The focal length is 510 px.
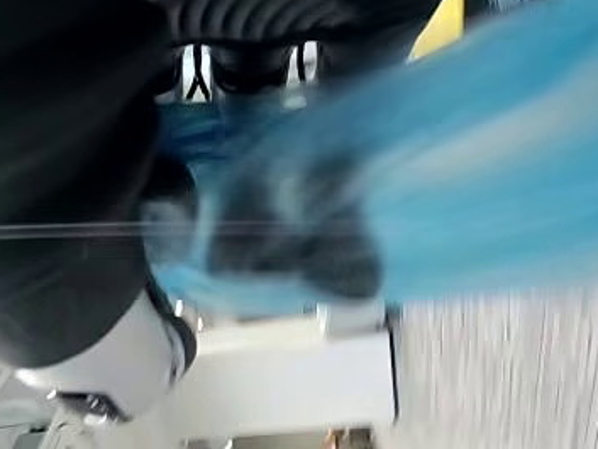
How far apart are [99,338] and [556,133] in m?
0.09

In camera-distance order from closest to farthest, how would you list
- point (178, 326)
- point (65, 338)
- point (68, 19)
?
point (68, 19) → point (65, 338) → point (178, 326)

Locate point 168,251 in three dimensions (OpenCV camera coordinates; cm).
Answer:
(-2.4, 0.5, 9.2)

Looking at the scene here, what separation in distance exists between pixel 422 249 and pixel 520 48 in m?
0.04

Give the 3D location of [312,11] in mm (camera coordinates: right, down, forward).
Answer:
(2, -30, 72)

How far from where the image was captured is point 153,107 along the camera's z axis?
68 millimetres

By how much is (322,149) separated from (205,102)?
30 mm

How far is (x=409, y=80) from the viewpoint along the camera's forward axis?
0.294 ft

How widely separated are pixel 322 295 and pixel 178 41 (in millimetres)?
55

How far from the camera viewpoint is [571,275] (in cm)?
9.8

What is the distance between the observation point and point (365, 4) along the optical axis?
0.248ft

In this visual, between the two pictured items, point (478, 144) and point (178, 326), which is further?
point (178, 326)

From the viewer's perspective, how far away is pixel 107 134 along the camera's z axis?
0.06 m

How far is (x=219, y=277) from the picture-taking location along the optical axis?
0.10 meters

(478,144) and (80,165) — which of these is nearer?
(80,165)

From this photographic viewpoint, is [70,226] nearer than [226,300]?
Yes

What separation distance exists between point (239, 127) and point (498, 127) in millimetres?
43

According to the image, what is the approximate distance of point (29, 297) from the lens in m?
0.07

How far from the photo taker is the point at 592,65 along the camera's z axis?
8.6 centimetres

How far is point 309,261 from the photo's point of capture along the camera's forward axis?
0.10 meters

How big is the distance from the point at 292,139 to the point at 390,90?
1.8 cm

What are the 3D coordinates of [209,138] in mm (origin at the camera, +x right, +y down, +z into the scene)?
(-17, -16, 95)

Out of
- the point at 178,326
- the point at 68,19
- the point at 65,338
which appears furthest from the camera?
the point at 178,326
